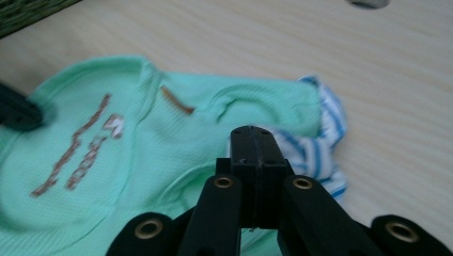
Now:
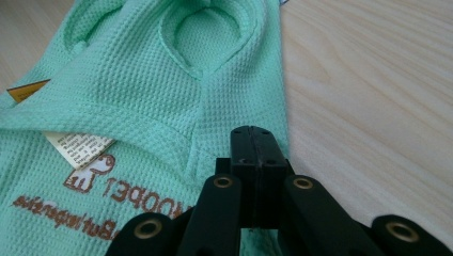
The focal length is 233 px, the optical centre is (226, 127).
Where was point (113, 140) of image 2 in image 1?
out of view
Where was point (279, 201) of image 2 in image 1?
on the gripper
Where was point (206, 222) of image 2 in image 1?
on the gripper
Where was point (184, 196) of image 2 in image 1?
out of view
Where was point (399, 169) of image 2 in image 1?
out of view
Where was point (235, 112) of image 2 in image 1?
hidden
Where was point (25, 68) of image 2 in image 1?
out of view
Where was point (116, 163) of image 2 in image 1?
out of view
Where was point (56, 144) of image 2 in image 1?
out of view
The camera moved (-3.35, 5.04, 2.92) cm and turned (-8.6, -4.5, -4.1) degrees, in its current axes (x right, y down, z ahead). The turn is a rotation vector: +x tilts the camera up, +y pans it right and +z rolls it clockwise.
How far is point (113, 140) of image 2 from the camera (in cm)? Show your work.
In image 1: out of view, so can't triangulate
Depth by eye ~ 10.0 cm
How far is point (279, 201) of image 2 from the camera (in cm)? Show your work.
In image 1: it moves with the camera, so can't triangulate
Depth by eye ~ 7.3 cm
